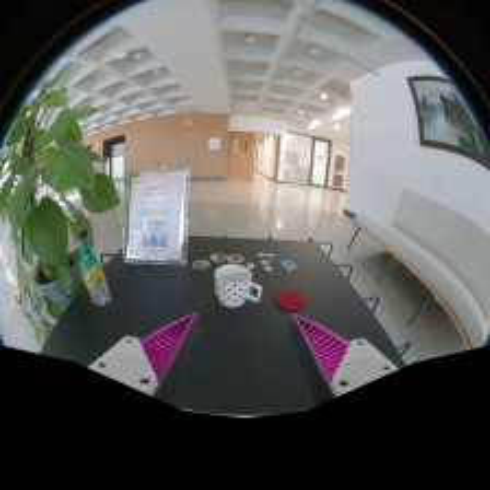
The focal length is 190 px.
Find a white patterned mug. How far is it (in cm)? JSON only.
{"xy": [237, 285], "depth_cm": 43.2}
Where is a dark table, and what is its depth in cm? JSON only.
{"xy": [219, 351], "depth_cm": 34.1}
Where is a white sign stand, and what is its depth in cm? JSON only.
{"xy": [156, 219], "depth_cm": 60.7}
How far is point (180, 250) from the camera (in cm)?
62.5
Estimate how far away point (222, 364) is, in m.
0.310
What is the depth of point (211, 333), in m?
0.382
